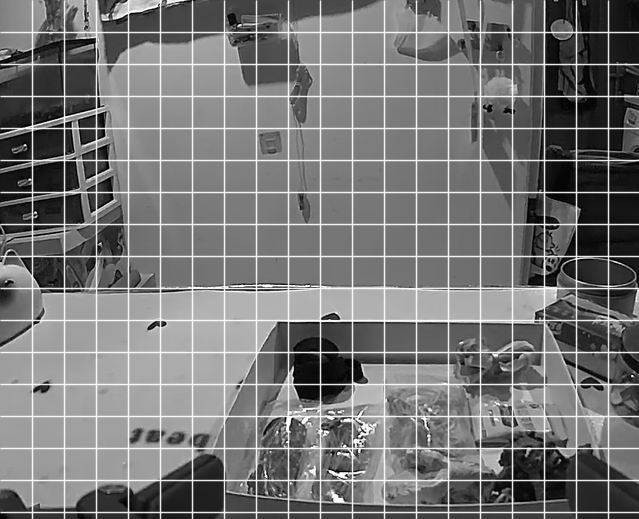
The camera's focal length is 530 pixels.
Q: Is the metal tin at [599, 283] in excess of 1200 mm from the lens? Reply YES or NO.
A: NO
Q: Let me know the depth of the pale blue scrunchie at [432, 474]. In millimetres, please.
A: 389 mm
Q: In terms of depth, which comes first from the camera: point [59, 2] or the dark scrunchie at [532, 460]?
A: The dark scrunchie at [532, 460]
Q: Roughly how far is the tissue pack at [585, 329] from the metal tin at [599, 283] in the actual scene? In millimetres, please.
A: 175 mm
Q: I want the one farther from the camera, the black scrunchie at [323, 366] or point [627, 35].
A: Point [627, 35]
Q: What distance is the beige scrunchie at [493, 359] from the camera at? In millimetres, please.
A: 556 mm
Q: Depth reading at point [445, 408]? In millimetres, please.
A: 484 mm
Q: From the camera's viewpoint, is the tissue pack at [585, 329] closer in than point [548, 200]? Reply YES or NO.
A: YES
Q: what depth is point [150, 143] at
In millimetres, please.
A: 1445 mm
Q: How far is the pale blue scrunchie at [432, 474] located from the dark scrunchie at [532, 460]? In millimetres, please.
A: 81 mm
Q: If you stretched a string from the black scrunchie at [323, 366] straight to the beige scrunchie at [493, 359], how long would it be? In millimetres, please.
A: 189 mm
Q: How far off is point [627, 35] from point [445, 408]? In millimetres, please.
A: 3446 mm
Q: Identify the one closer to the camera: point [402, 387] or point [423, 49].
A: Point [402, 387]
